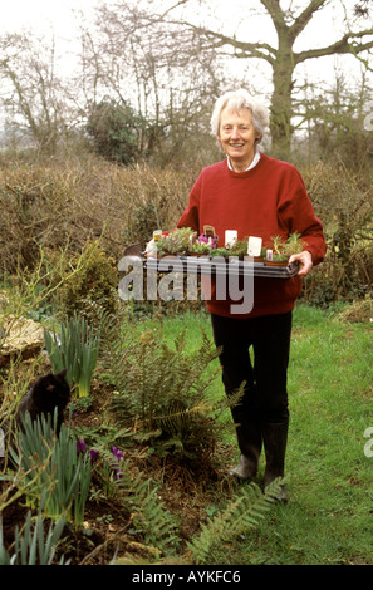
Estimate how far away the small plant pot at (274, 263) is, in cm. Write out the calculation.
Opposite edges: (263, 263), (288, 263)
Actual size ≈ 12.2 cm
Size in pixels = 288 - 263 = 25 px
Focal length ≈ 590 px
Distance from the camera = focal length * actual size / size in pixels = 590 * 12.2 / 25 = 287.9 cm
